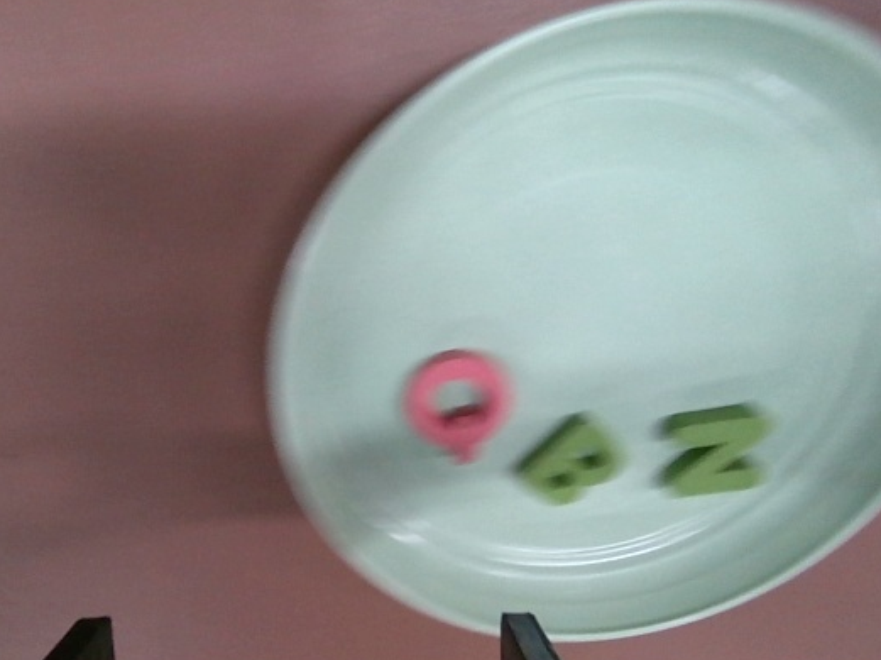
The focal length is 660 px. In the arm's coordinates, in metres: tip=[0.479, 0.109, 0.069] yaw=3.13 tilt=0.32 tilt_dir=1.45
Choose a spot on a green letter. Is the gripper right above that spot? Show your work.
Green letter: pixel (716, 435)
Where the gripper would land: (319, 515)
Gap right in the picture ≈ 0.131 m
Gap up in the picture ≈ 0.017 m
Picture right, in the arm's axes = (cos(yaw), sin(yaw)) = (cos(3.13), sin(3.13)) = (-1.000, 0.012)
Picture up, in the arm's axes = (-sin(yaw), cos(yaw)) = (-0.012, -1.000)
Move = gap right * picture right + gap up * picture up = 0.131 * (-1.000, 0.012) + 0.017 * (-0.012, -1.000) = (-0.131, -0.015) m
New position = tip + move = (0.479, 0.109) + (-0.131, -0.015) = (0.348, 0.094) m
Distance to move = sqrt((-0.131)^2 + (-0.015)^2) = 0.132 m
Lined up (within 0.02 m)? 0.132 >= 0.02, so no
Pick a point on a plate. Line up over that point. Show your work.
Plate: pixel (626, 210)
Where the gripper would land: (319, 515)
Gap right in the picture ≈ 0.091 m
Gap up in the picture ≈ 0.089 m
Picture right, in the arm's axes = (cos(yaw), sin(yaw)) = (cos(3.13), sin(3.13)) = (-1.000, 0.012)
Picture up, in the arm's axes = (-sin(yaw), cos(yaw)) = (-0.012, -1.000)
Move = gap right * picture right + gap up * picture up = 0.091 * (-1.000, 0.012) + 0.089 * (-0.012, -1.000) = (-0.092, -0.088) m
New position = tip + move = (0.479, 0.109) + (-0.092, -0.088) = (0.387, 0.021) m
Distance to move = sqrt((-0.092)^2 + (-0.088)^2) = 0.127 m
Already lined up (within 0.02 m)? 0.127 >= 0.02, so no
